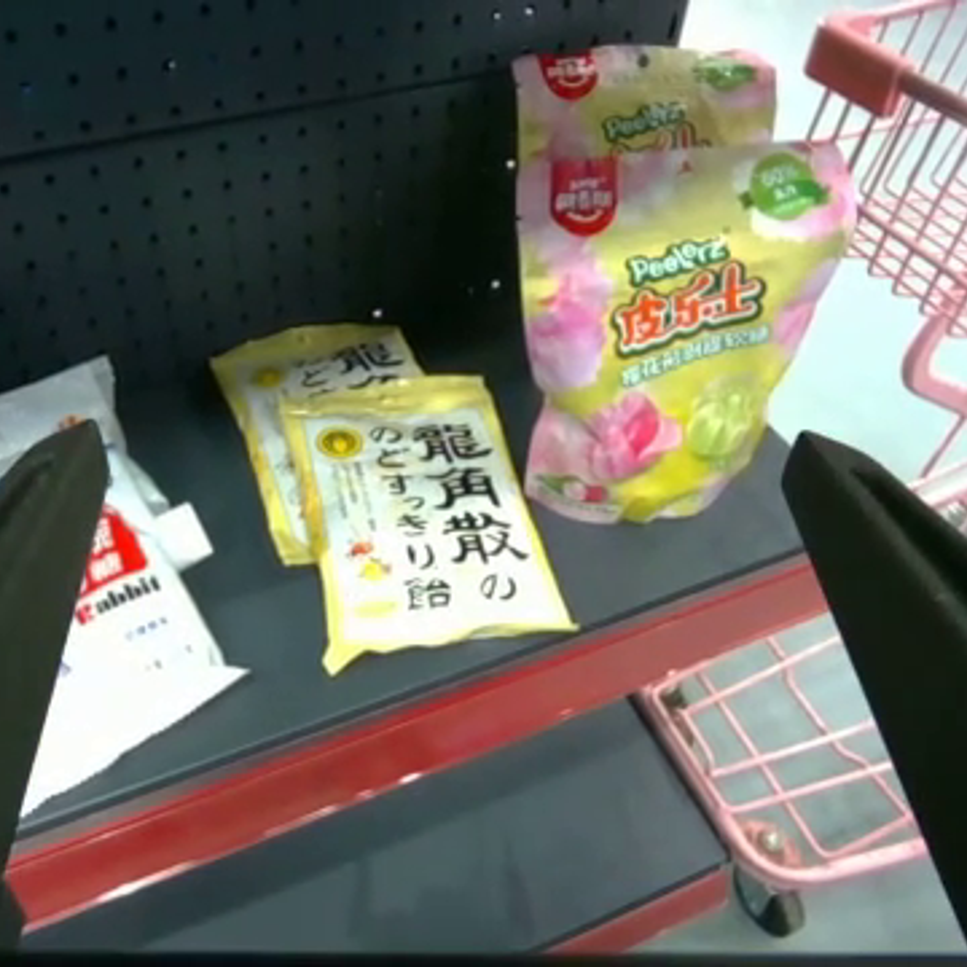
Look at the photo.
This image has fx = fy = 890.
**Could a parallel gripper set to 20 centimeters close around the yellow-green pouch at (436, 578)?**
Yes.

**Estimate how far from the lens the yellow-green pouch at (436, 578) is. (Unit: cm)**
About 46.2 centimeters.

